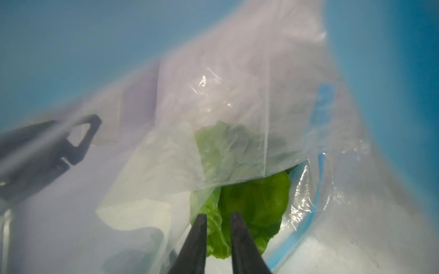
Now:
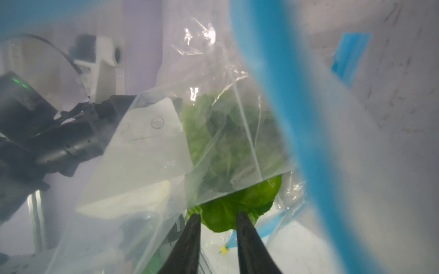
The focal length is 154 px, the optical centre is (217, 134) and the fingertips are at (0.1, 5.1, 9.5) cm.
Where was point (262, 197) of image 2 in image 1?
[270, 217]
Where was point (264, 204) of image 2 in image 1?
[273, 224]
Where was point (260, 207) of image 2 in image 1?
[269, 228]
